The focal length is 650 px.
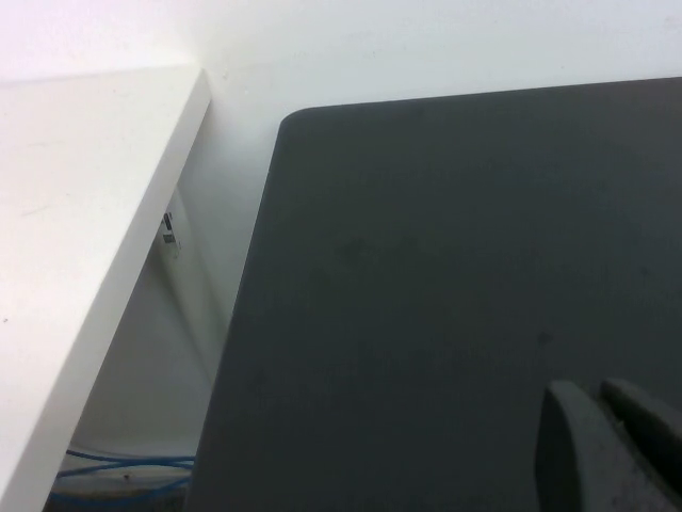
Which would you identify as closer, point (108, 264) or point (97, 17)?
point (108, 264)

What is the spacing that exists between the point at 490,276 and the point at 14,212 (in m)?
0.319

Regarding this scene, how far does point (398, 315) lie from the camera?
1.329ft

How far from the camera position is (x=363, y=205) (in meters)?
0.489

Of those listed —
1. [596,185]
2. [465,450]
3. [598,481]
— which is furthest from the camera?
[596,185]

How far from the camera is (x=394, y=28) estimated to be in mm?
542

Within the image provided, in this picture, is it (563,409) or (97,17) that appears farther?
(97,17)

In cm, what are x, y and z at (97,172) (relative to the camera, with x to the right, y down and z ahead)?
(-17.7, -6.5, 46.9)

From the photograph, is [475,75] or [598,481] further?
[475,75]

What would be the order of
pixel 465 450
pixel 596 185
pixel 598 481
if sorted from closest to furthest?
pixel 598 481
pixel 465 450
pixel 596 185

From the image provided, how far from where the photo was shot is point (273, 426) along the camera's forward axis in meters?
0.357

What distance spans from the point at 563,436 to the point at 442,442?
9.95 inches

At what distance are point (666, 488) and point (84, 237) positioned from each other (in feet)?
1.289

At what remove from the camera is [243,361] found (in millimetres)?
393

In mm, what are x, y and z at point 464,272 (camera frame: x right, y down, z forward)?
(79, 6, 423)

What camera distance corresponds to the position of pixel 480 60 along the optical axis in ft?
1.836

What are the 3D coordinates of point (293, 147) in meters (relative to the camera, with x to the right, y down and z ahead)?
(-0.043, -0.098, 0.554)

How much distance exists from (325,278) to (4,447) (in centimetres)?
21.0

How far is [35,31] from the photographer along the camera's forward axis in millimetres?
548

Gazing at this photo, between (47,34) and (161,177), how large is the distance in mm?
192

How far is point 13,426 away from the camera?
12.12 inches

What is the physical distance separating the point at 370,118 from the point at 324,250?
172 mm

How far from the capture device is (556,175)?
48.8 cm
